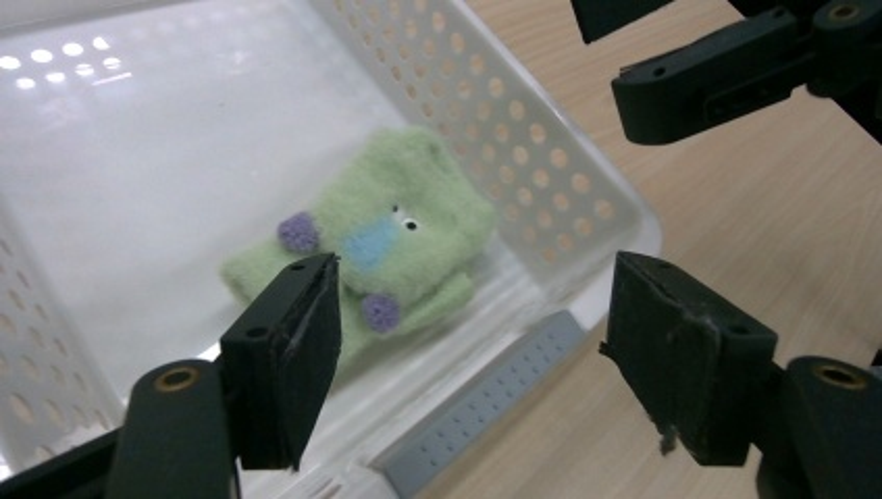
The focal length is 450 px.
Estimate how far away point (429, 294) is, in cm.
19.7
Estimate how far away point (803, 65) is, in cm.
11.2
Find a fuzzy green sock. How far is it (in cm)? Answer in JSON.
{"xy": [400, 215], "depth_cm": 19.9}
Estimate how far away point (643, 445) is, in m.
0.231
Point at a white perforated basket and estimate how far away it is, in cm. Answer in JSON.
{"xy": [192, 109], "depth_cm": 23.7}
